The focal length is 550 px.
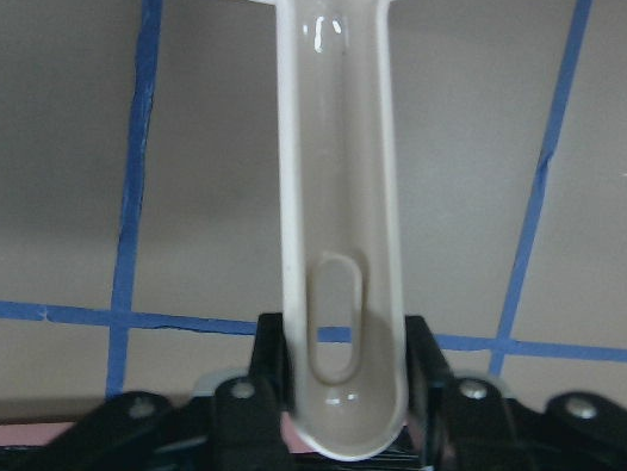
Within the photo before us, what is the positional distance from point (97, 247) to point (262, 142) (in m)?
0.105

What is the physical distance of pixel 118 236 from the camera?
29.1cm

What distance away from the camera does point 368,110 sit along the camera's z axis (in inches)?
6.25

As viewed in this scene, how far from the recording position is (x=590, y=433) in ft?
0.330

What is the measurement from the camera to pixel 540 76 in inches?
12.97

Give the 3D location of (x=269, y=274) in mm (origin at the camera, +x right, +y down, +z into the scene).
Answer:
(-25, 22, 310)

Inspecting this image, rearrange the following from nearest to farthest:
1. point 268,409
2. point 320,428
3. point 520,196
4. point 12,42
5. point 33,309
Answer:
point 268,409
point 320,428
point 12,42
point 33,309
point 520,196

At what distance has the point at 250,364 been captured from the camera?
12.9cm

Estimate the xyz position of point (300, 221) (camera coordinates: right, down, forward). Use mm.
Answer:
(-3, -4, 147)

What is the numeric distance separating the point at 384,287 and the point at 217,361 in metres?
0.187

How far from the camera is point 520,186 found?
13.20 inches

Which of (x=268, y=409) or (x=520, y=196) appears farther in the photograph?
(x=520, y=196)

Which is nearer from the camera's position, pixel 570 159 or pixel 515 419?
pixel 515 419

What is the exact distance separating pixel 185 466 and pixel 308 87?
0.356ft

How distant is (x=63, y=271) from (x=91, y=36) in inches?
4.79

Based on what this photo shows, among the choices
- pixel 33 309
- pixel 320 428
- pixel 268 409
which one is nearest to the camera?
pixel 268 409

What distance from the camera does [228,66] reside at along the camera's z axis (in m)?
0.291

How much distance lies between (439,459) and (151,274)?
0.719 ft

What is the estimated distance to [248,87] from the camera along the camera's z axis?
0.295 metres

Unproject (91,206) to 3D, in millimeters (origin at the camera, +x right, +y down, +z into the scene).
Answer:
(-117, -15, 286)

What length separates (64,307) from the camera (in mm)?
291

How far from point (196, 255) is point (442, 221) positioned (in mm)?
144

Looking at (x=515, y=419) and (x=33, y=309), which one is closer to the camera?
(x=515, y=419)
